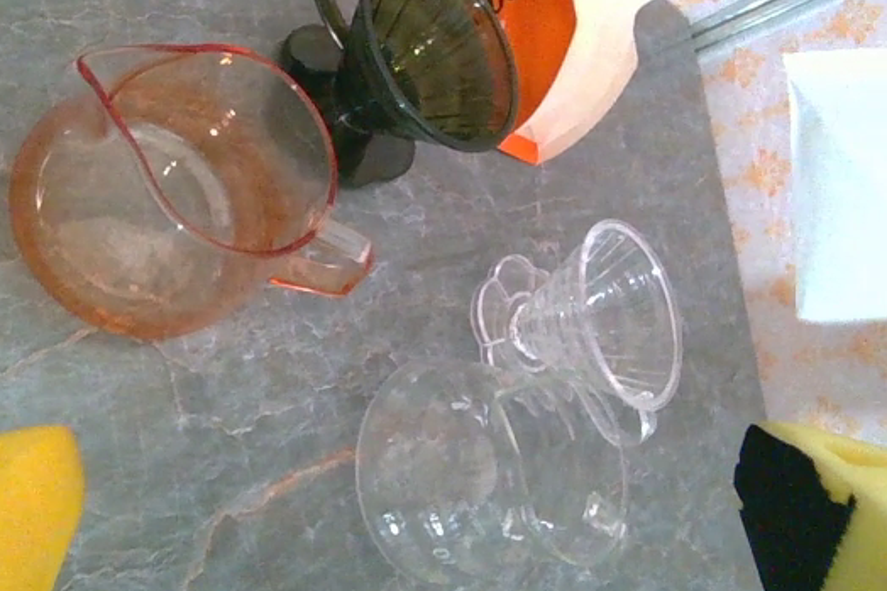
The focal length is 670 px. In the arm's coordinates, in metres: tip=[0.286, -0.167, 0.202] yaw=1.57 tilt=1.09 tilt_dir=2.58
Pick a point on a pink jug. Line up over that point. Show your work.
Pink jug: pixel (170, 210)
Spot straight below the gripper: (8, 478)
Offset right in the picture ≈ 0.007 m
Offset up in the picture ≈ 0.073 m
Picture right, in the arm's axes = (cos(yaw), sin(yaw)) = (cos(1.57), sin(1.57)) = (0.001, 1.000)
Picture up, in the arm's axes = (-sin(yaw), cos(yaw)) = (-1.000, 0.001)
Move = offset right * picture right + offset up * picture up = 0.007 * (0.001, 1.000) + 0.073 * (-1.000, 0.001) = (-0.073, 0.007) m
New position = tip + move = (0.286, -0.167) + (-0.073, 0.007) = (0.213, -0.160) m
Length of the move = sqrt((-0.073)^2 + 0.007^2) = 0.073 m
Lined up to begin with (within 0.02 m)? 0.073 >= 0.02, so no
